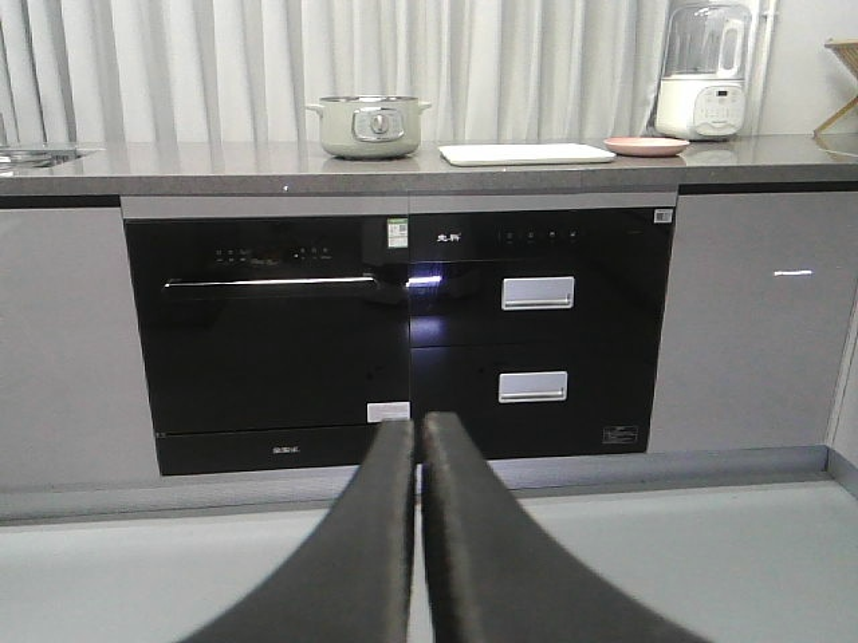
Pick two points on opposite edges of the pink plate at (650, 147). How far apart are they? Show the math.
Actual size ~ 17.8 cm
Opposite edges: (606, 147), (685, 147)
Apparent size = 685 - 606 = 79 px
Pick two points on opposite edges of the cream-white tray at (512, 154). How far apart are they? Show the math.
Actual size ~ 39.1 cm
Opposite edges: (441, 156), (613, 153)
Apparent size = sqrt((613 - 441)**2 + (156 - 153)**2) = 172 px
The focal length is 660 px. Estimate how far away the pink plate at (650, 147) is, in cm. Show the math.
Distance from the camera = focal length * actual size / apparent size = 660 * 17.8 / 79 = 148.7 cm
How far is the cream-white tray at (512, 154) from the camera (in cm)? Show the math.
Distance from the camera = focal length * actual size / apparent size = 660 * 39.1 / 172 = 150.0 cm
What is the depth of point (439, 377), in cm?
155.7
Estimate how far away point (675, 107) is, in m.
1.865
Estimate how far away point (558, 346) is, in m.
1.556
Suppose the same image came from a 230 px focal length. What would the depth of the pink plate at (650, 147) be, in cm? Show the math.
Distance from the camera = focal length * actual size / apparent size = 230 * 17.8 / 79 = 51.8 cm
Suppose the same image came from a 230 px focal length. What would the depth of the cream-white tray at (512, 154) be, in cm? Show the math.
Distance from the camera = focal length * actual size / apparent size = 230 * 39.1 / 172 = 52.3 cm
